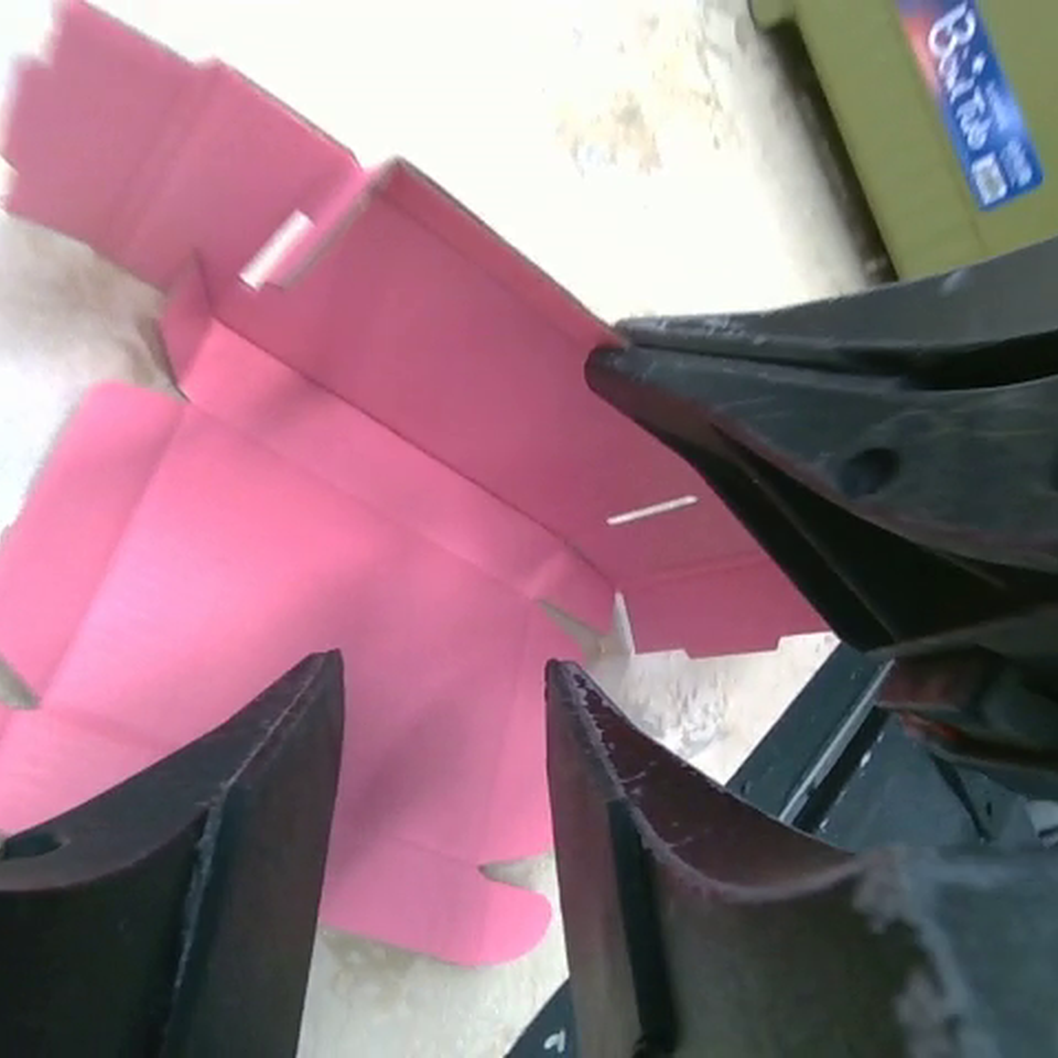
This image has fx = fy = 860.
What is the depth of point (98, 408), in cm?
19.7
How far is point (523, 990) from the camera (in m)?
0.232
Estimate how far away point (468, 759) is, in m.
0.238
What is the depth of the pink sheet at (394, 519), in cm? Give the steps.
Actual size: about 19.1 cm
Opposite edges: (68, 425), (786, 633)
Apparent size = sqrt((786 - 68)^2 + (633 - 425)^2) = 748 px
Distance from the camera = focal length * actual size / apparent size = 860 * 19.1 / 748 = 22.0 cm
